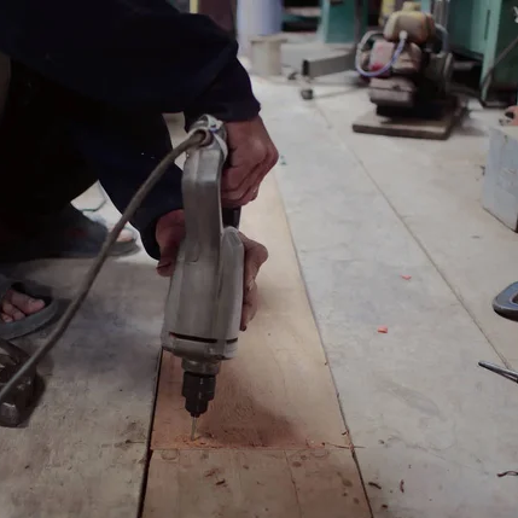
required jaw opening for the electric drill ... 8 centimetres
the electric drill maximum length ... 38 centimetres
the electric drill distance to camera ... 129 centimetres
